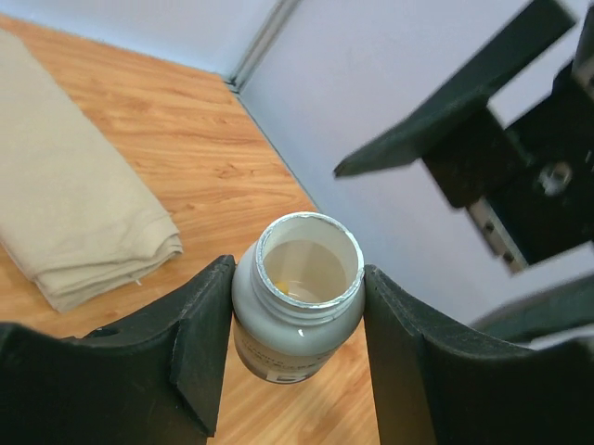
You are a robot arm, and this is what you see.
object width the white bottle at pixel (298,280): 4.5 cm
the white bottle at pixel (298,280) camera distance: 14.4 cm
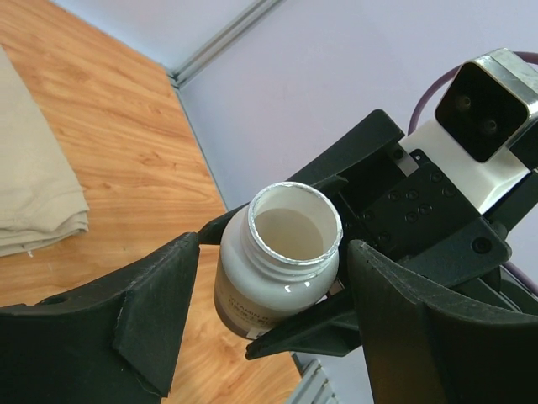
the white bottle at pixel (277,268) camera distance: 11.4 cm
